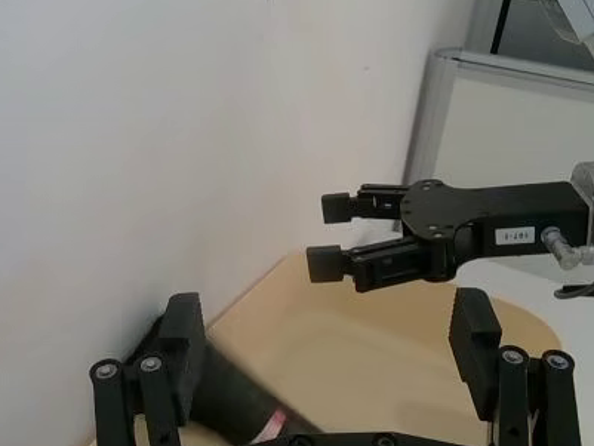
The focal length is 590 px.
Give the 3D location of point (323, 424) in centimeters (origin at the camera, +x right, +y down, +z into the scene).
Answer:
(2.1, 16.0, 45.4)

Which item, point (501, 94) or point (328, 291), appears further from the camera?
point (501, 94)

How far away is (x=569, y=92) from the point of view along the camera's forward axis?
703mm

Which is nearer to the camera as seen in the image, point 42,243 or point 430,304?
point 42,243

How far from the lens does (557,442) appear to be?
0.413 ft

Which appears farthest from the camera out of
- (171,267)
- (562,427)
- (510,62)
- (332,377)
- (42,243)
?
(510,62)

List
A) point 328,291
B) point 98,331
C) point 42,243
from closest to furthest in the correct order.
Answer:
point 42,243, point 98,331, point 328,291

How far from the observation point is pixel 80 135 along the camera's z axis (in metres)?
0.27

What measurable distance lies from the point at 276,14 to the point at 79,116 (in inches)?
6.93

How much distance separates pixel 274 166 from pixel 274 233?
0.210ft

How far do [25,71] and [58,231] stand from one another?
7.5cm

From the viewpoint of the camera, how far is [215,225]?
0.40 meters

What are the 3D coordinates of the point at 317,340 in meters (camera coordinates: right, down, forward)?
(0.020, 0.110, 0.543)

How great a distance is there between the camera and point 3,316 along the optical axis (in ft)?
0.85

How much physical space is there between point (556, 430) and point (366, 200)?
0.22 meters

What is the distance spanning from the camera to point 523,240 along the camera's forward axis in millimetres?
298

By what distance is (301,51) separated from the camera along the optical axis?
0.44 meters

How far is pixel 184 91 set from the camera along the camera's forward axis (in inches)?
12.86

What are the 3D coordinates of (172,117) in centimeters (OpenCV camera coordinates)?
(-6.8, -5.7, 32.4)

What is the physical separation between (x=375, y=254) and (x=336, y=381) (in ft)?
0.79

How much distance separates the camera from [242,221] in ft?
1.42

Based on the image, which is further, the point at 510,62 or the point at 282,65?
the point at 510,62

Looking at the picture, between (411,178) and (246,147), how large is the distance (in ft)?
1.45
